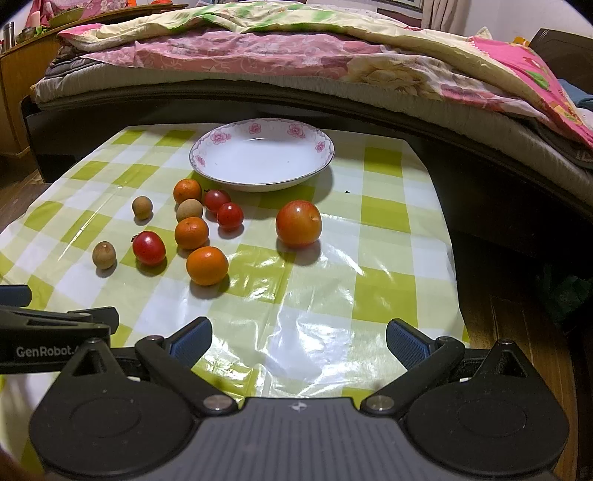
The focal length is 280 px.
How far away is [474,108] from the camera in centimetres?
29.8

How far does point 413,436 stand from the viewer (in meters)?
0.044

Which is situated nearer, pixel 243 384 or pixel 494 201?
pixel 243 384

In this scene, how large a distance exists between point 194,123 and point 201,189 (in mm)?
237

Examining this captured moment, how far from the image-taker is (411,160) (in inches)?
14.77

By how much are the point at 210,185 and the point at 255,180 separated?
58 millimetres

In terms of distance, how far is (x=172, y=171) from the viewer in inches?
13.43

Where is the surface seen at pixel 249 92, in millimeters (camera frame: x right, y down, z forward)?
(-80, -273, 394)

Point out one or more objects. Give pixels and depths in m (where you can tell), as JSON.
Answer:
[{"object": "quilt-covered bed", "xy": [296, 62], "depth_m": 0.319}, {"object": "empty white floral-rimmed shallow plate", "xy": [313, 170]}, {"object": "large orange-red tomato", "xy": [298, 224], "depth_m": 0.235}]

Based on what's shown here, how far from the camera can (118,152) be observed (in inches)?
14.92

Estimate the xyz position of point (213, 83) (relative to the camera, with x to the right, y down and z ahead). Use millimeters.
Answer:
(-145, -297, 389)

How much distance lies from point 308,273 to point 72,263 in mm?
253

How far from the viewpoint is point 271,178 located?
1.077ft

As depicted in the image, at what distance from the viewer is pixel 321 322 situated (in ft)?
0.693

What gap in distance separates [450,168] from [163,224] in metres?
0.424

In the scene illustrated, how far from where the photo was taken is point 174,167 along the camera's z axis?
13.70 inches

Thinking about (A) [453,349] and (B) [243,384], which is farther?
(B) [243,384]

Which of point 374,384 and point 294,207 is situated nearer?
point 374,384
